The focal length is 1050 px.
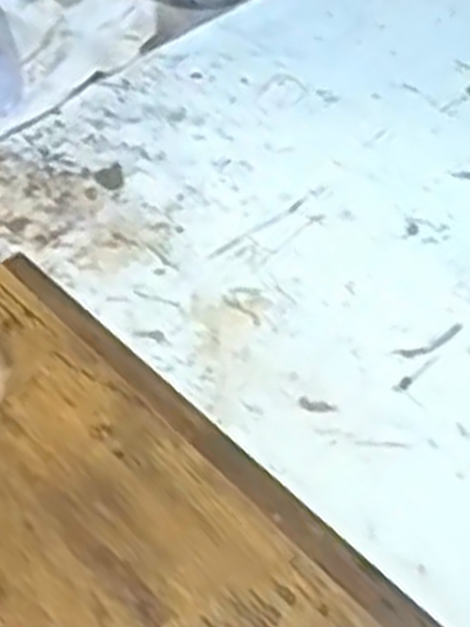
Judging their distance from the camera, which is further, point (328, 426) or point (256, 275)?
point (256, 275)

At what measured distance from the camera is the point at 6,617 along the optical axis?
1.315ft

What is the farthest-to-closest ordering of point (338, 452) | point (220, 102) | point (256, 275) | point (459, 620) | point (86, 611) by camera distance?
point (220, 102), point (256, 275), point (338, 452), point (459, 620), point (86, 611)

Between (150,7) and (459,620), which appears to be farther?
(150,7)

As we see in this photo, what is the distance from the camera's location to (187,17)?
2.883 ft

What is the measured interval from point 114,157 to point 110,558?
390 millimetres

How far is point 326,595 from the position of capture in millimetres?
424

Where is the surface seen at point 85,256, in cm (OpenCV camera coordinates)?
(-9.8, -3.7, 68.3)

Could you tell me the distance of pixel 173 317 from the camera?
65.6 centimetres

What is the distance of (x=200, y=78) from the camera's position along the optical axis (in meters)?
0.818

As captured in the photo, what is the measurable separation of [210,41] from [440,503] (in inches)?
17.20

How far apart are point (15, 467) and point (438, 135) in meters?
0.472

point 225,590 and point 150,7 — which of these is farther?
point 150,7

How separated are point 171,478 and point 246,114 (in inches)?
16.30

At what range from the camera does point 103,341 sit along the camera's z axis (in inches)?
20.23

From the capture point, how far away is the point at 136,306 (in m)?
0.658

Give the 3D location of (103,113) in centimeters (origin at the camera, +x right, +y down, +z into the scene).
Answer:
(-9.8, -15.0, 77.7)

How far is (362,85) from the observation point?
2.716 feet

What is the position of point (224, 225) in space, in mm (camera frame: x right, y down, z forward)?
(-7, -60, 717)

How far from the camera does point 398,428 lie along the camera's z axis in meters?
0.618

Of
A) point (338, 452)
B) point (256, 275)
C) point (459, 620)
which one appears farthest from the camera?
point (256, 275)

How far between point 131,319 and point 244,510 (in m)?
0.229

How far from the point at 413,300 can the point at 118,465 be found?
29.6 cm
